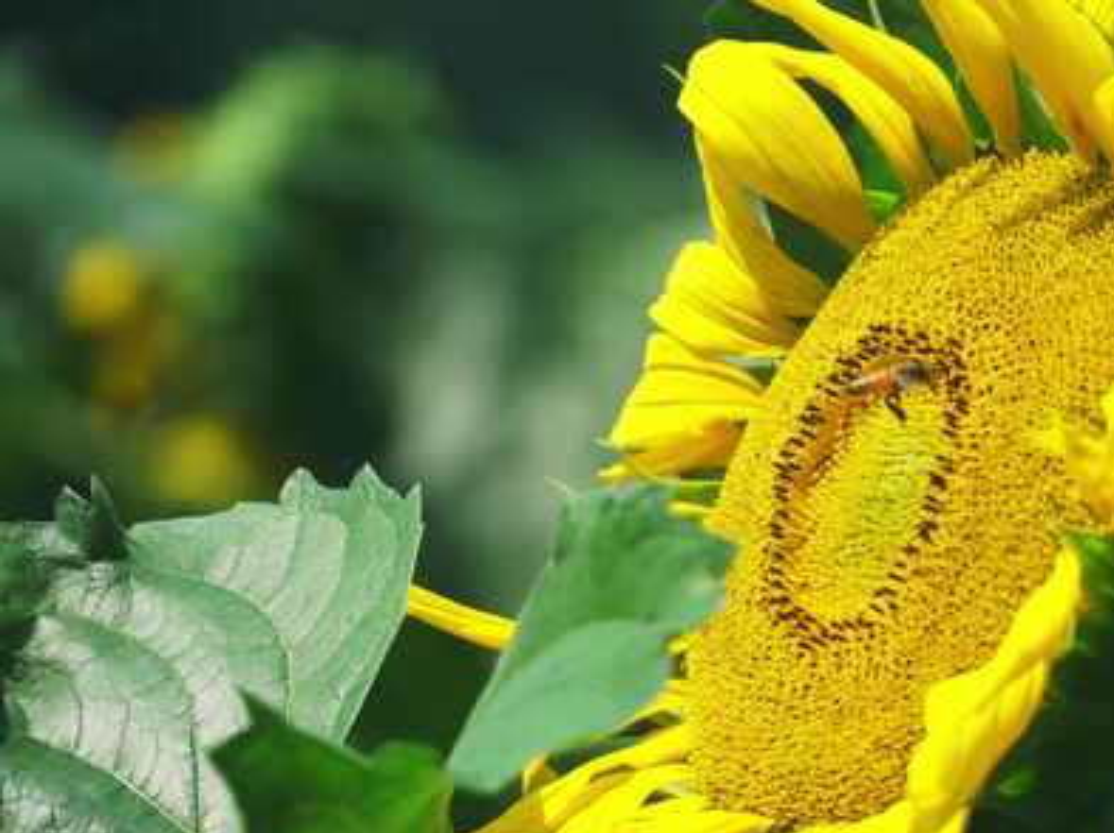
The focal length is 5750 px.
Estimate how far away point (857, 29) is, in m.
1.112
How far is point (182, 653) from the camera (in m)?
1.107
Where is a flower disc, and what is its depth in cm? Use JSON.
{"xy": [911, 477], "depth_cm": 106.5}
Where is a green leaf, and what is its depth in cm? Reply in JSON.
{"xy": [591, 633], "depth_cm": 96.2}
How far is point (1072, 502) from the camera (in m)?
1.028
